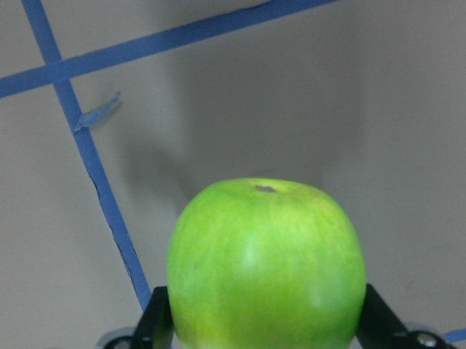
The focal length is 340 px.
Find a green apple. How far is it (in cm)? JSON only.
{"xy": [266, 273], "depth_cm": 12.6}
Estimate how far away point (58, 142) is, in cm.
19.1
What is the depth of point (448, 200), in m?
0.207
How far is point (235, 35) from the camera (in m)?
0.179
